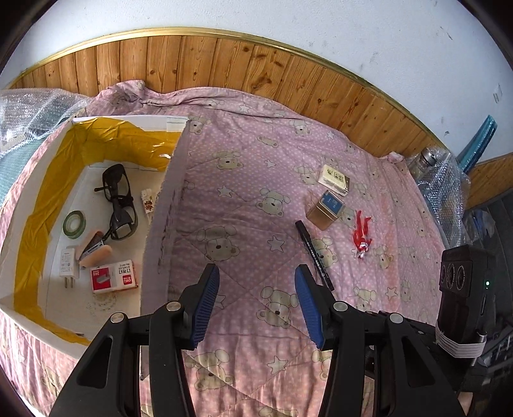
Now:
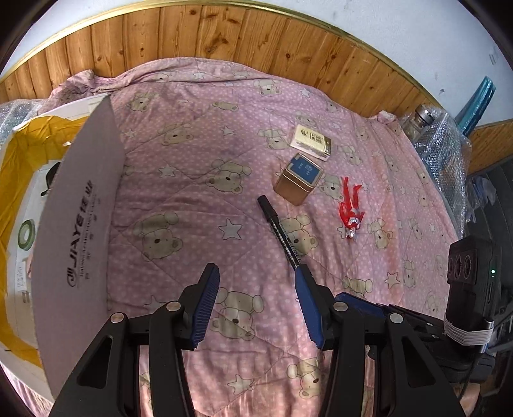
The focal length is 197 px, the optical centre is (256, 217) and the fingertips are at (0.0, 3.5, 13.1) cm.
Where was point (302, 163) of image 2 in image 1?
[330, 198]
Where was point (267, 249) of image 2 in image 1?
[302, 261]
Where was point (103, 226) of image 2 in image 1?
[173, 229]
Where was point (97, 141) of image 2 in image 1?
[180, 158]
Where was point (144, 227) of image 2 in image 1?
[206, 234]
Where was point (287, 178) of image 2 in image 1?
[319, 208]
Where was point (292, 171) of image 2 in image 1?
[323, 204]
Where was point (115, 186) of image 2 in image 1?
[179, 197]
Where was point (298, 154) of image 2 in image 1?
[327, 190]
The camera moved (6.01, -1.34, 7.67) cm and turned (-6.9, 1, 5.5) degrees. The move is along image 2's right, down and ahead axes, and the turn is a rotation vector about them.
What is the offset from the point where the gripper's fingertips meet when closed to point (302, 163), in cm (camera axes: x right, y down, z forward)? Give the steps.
In image 1: (330, 198)
Lens distortion: too large to triangulate
Depth by eye ≈ 26.0 cm
Right of the camera ≈ 6.4 cm
Down from the camera ≈ -7.4 cm
Offset = (right, down, depth) − fingertips = (6.4, -7.4, 26.0) − (0.0, 3.5, 13.1) = (6.4, -10.9, 12.9) cm
Between the fingers? no
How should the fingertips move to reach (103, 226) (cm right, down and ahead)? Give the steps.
In image 1: (173, 229)
Lens distortion: too large to triangulate
Depth by eye ≈ 17.8 cm
Right of the camera ≈ -17.8 cm
Down from the camera ≈ 1.1 cm
Offset = (right, down, depth) − fingertips = (-17.8, 1.1, 17.8) − (0.0, 3.5, 13.1) = (-17.8, -2.4, 4.7) cm
Between the fingers? no
